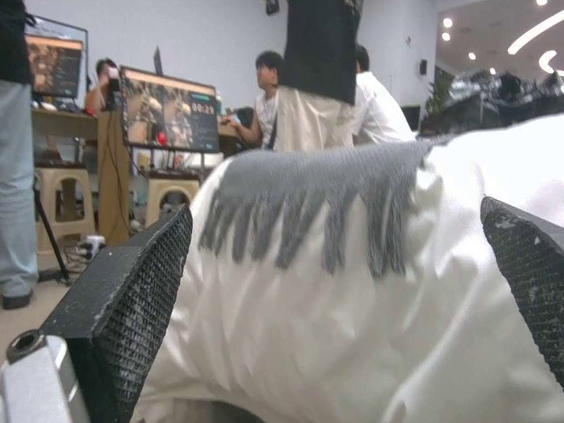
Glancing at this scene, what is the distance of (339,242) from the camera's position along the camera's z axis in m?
0.402

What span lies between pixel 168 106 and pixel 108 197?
57.7cm

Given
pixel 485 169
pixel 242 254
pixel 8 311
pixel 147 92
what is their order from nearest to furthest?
pixel 485 169 → pixel 242 254 → pixel 8 311 → pixel 147 92

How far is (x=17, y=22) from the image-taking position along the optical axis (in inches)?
57.63

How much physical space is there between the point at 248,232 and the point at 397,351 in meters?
0.254

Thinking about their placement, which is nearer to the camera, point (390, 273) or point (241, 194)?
point (390, 273)

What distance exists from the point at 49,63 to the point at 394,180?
10.226 ft

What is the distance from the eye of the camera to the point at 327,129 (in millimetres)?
1114

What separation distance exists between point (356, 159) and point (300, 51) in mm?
742

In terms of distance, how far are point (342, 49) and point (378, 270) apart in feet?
2.764

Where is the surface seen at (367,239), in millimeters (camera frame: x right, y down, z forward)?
(95, 23, 381)

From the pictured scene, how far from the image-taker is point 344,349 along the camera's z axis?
38.6 centimetres

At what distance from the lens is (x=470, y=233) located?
0.293 meters

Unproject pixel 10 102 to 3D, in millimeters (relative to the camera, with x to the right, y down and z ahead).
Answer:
(-1085, -328, 1479)

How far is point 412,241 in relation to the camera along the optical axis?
0.343 meters

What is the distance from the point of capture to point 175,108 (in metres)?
2.245

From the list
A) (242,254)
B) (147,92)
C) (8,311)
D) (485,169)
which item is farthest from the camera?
(147,92)

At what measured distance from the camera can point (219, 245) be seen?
57.4cm

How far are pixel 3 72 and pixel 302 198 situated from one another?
60.03 inches

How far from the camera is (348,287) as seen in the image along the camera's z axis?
39.1cm

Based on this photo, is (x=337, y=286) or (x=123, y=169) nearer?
(x=337, y=286)

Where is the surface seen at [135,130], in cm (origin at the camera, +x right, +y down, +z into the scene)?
(-83.4, -34.9, 206.7)

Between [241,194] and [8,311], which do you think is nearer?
[241,194]
